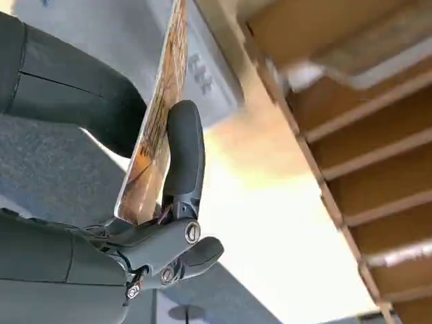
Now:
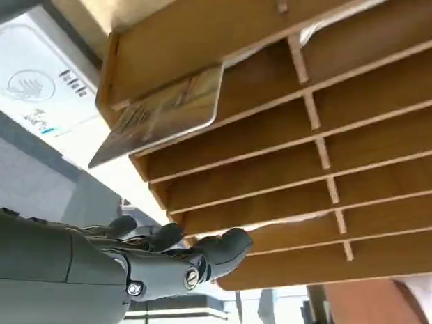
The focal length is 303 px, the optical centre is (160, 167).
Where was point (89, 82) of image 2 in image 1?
[217, 72]
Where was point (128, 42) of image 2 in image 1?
[263, 22]
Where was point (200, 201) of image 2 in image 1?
[395, 197]
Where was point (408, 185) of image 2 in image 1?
out of view
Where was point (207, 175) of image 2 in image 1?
[389, 166]
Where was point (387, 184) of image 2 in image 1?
out of view
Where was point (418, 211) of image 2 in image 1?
out of view
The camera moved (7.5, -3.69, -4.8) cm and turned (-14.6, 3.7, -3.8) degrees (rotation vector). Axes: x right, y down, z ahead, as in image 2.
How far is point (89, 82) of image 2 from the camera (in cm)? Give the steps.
In image 1: (217, 72)
Lens distortion: small
With the camera's turn undone = (217, 72) rotated by (14.6, -3.7, 3.8) degrees = (212, -17)
Parallax in x = 212 − 89 = 123 px
Pixels from centre = 212 − 160 = 52 px
Depth = (focal length × move right − pixels from centre × move ahead) ÷ parallax = (303 × 7.5 − 52 × (-4.8)) ÷ 123 = (2272.5 − (-249.6)) ÷ 123 = 2522.1 ÷ 123 = 20.5 cm
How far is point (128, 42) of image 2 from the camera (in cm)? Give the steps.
In image 1: (263, 22)
Lens distortion: small
With the camera's turn undone = (263, 22) rotated by (14.6, -3.7, 3.8) degrees = (271, -75)
Parallax in x = 271 − 128 = 143 px
Pixels from centre = 271 − 160 = 111 px
Depth = (focal length × move right − pixels from centre × move ahead) ÷ parallax = (303 × 7.5 − 111 × (-4.8)) ÷ 143 = (2272.5 − (-532.8)) ÷ 143 = 2805.3 ÷ 143 = 19.6 cm
